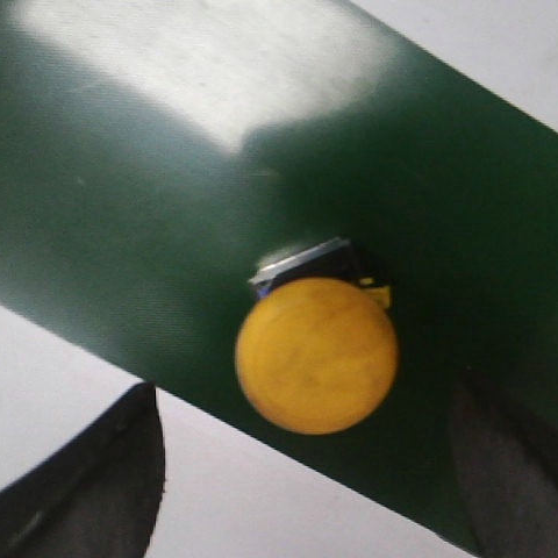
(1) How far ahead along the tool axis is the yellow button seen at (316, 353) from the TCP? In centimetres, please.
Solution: 3.5
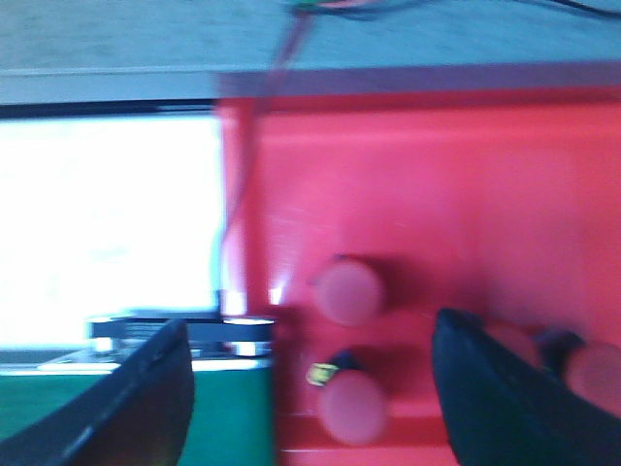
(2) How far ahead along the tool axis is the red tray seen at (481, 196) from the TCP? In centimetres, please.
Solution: 22.3
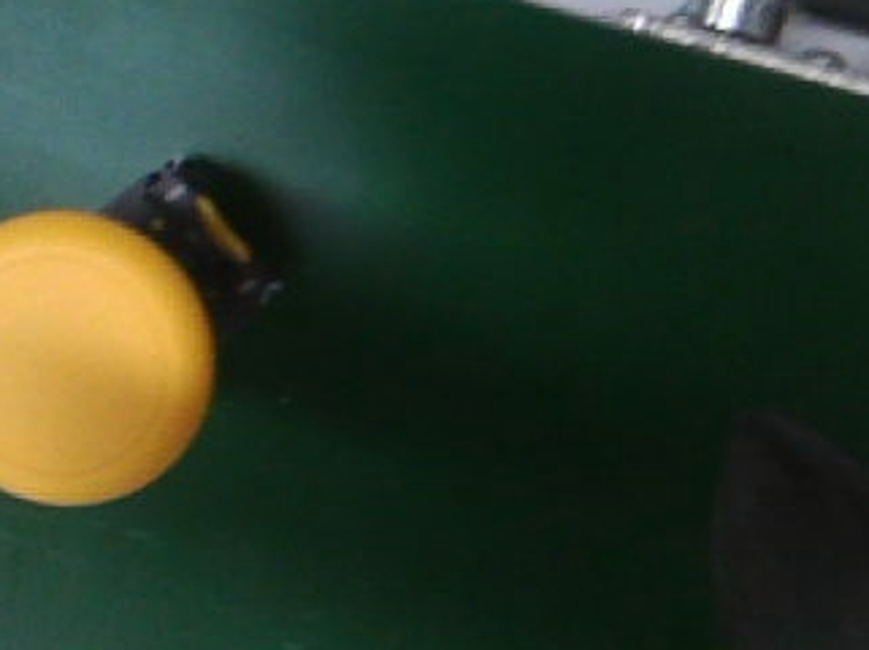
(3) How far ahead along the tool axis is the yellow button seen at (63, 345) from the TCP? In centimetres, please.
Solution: 4.9
